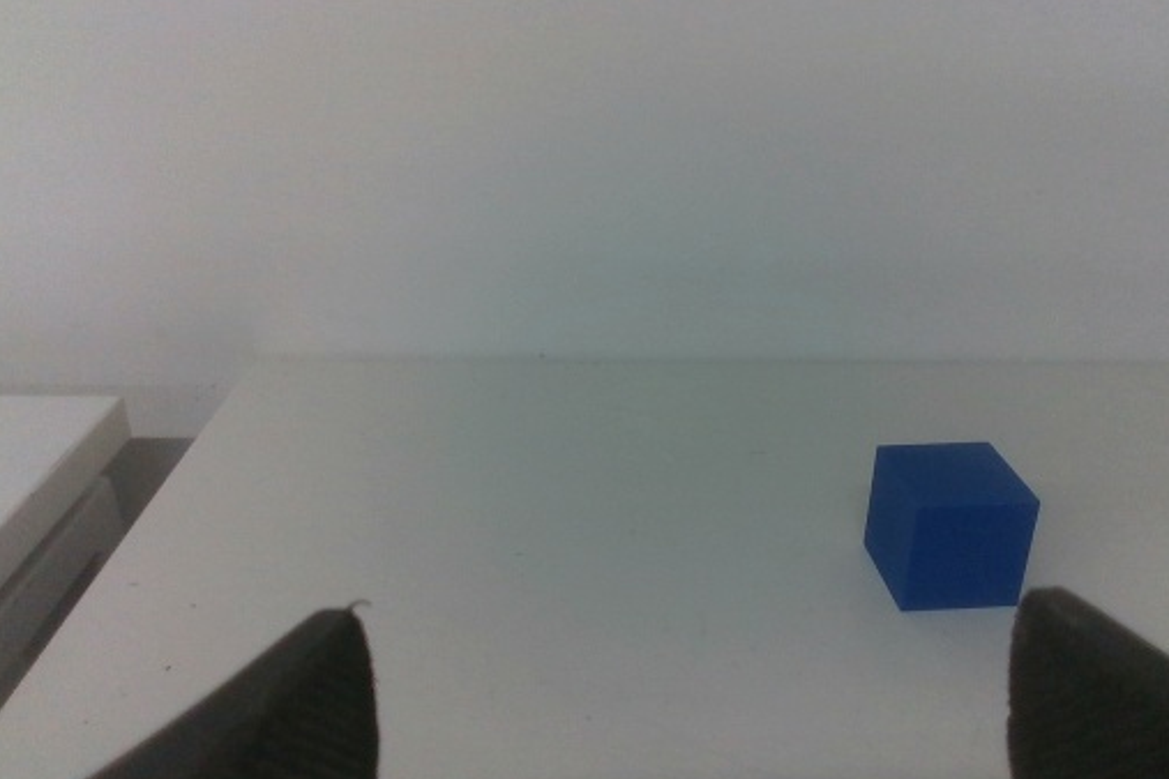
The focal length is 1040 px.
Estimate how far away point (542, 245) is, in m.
0.61
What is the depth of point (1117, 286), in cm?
64.1
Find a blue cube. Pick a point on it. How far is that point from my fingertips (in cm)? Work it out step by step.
Where the fingertips would meet: at (691, 680), depth ≈ 11.9 cm
Blue cube: at (951, 524), depth ≈ 41.2 cm
Ahead = object depth - fingertip depth = 41.2 - 11.9 = 29.3 cm
Right of the fingertips ≈ 11.2 cm
Down from the fingertips ≈ 1.5 cm
Total distance = √(ahead² + right² + down²) = √(29.3² + 11.2² + 1.5²) = 31.4 cm
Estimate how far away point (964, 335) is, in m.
0.65
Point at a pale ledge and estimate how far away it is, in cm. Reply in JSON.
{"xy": [14, 492], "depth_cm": 49.8}
